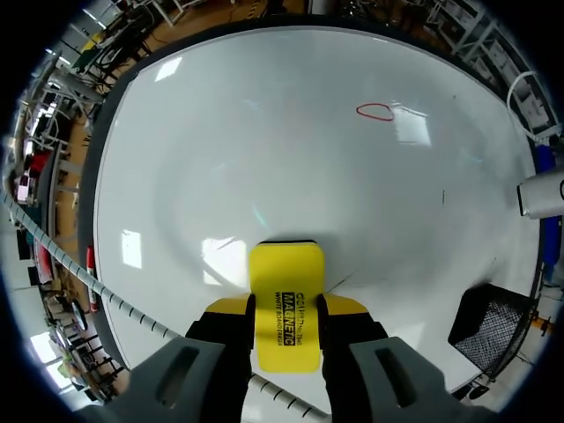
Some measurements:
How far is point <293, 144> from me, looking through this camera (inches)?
5.7 in, roughly.
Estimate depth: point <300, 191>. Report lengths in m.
Somewhere near 0.143 m.
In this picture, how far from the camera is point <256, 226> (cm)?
I'd estimate 14.5 cm.
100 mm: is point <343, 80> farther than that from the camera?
Yep
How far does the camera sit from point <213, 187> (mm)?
Roughly 150 mm from the viewpoint.
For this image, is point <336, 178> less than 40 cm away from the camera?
Yep
